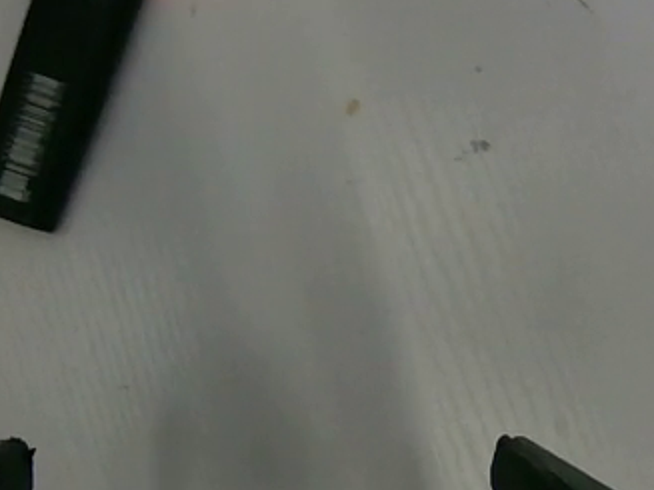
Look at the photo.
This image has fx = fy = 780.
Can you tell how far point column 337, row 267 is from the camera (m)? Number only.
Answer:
0.212
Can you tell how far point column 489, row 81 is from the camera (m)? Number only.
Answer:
0.219
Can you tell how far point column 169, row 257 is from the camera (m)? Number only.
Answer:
0.212
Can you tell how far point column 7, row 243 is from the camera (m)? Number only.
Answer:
0.211
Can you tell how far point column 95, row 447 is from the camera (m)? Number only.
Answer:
0.205
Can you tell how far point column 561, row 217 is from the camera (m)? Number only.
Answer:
0.214
